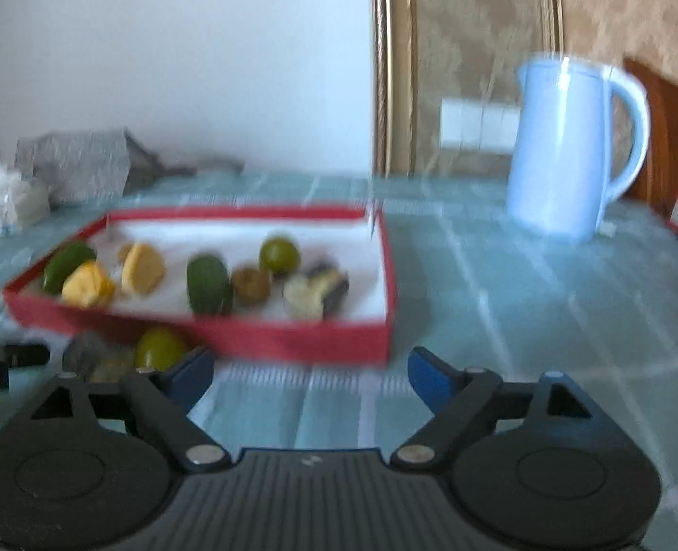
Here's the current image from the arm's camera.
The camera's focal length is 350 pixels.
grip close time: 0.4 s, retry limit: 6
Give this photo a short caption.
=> A robot gripper facing a box of assorted fruit on a checked tablecloth.
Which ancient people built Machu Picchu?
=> The Inca built Machu Picchu.
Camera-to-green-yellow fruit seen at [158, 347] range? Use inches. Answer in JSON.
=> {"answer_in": 6.9}
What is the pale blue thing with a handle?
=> It is a jug or kettle.
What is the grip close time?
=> 0.4 s
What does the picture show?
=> A dark gripper reaches over a table with a checked cloth, where a shallow red-edged box holds several fruit-like items and a pale blue jug stands behind.
